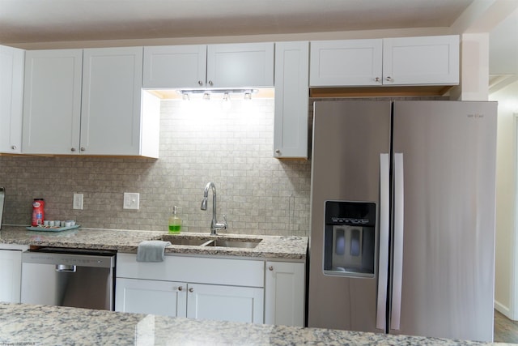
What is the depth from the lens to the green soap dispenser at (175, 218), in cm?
280.1
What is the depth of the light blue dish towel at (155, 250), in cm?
222.3
